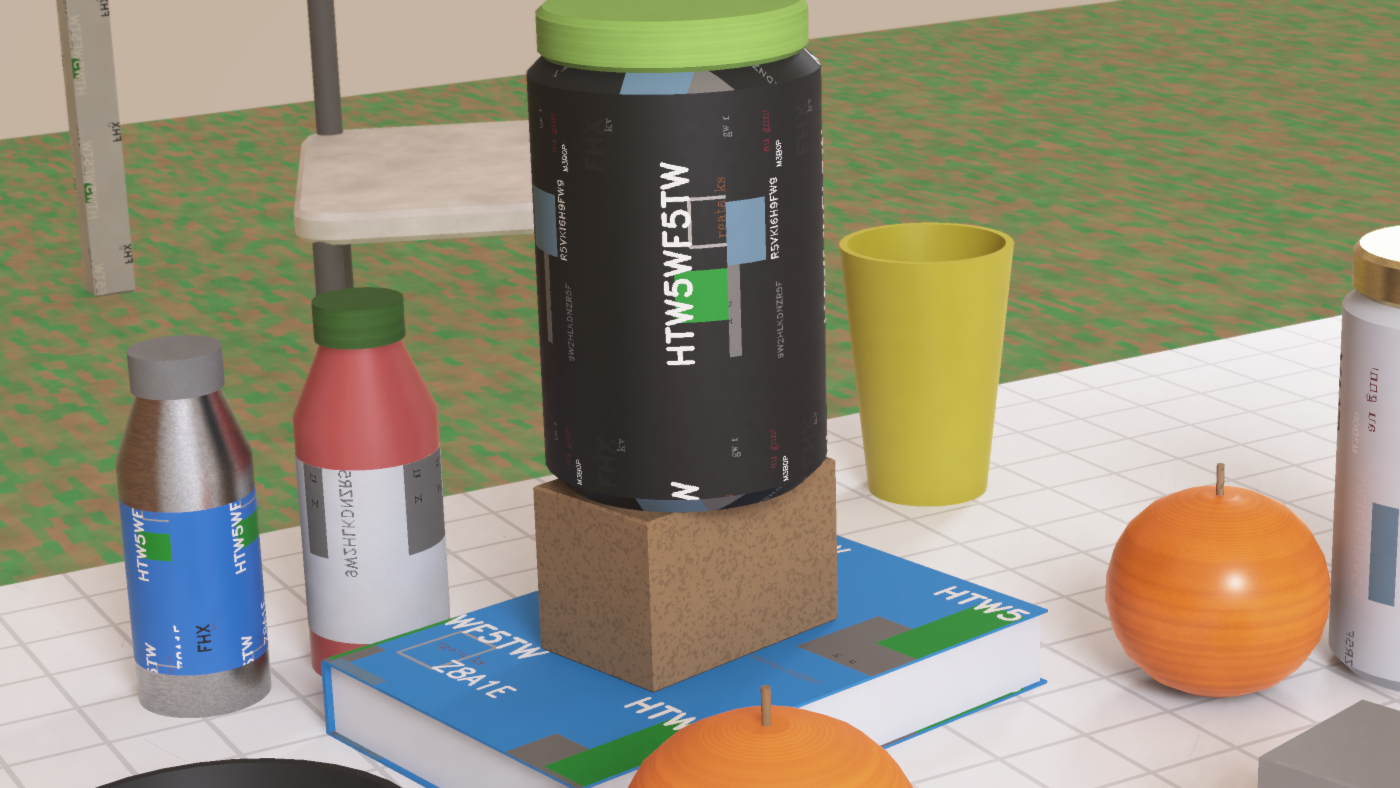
Which object lies further away from the lens, the cup seen at [927, 355] or the box seen at [682, 579]?
Answer: cup
Check the photo: how much farther is the spot at pixel [894, 528] than the spot at pixel [571, 249]? (in centimetres) Round it.
Answer: 24
Give me the depth of the spot at pixel [602, 434]. (in centimetres) Round it.
Answer: 80
how far apart the bottle seen at [190, 535] and the box seen at [682, 579]
(in centimetres) Round it.
Answer: 16
What's the distance from my viewpoint to the bottle seen at [190, 535]? (in centimetres) Round it.
Answer: 85
Is the spot at pixel [840, 338] nearer to the camera than the jar seen at [679, 249], or the other way round?
Answer: jar seen at [679, 249]
Out of the spot at pixel [271, 552] and the spot at pixel [960, 34], which is closer in?
Answer: spot at pixel [271, 552]
